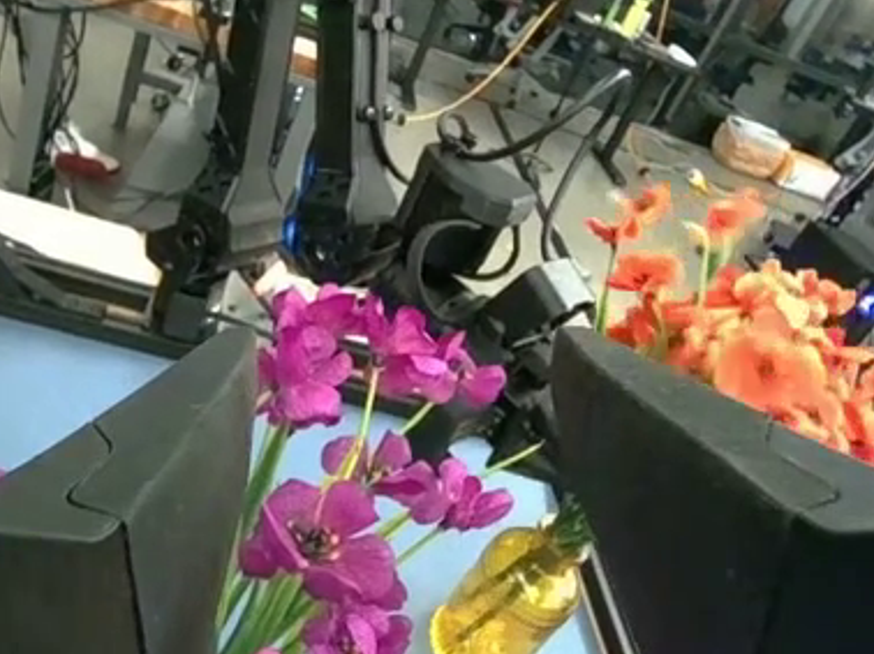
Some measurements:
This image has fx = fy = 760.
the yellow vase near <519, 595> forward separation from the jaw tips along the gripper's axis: 25 cm
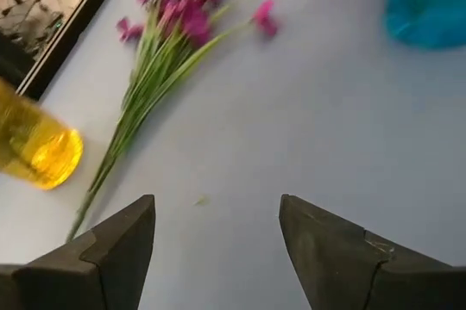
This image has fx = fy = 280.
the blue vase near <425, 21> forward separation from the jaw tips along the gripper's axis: 8 cm
